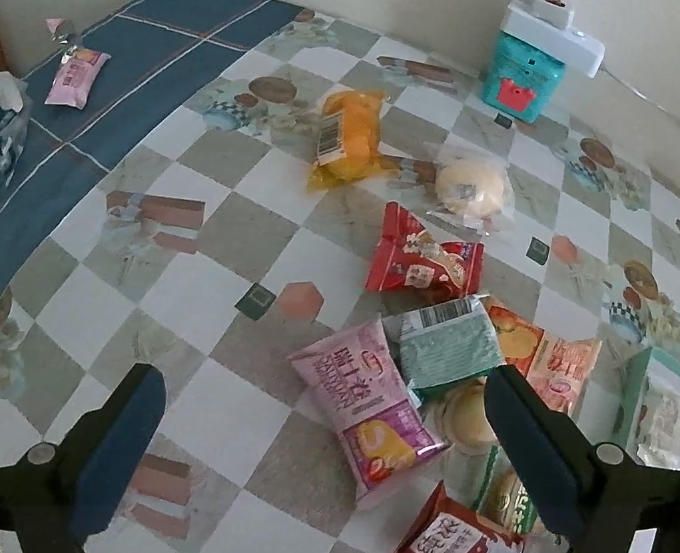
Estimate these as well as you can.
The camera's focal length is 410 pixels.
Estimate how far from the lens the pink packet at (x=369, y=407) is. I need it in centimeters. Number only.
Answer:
22.7
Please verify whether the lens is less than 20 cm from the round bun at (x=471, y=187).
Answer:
no
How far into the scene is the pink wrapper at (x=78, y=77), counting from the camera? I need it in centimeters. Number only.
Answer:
34.6
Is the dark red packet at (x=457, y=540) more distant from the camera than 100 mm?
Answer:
yes
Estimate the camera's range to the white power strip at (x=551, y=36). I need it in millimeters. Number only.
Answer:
331
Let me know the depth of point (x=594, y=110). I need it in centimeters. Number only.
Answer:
42.5
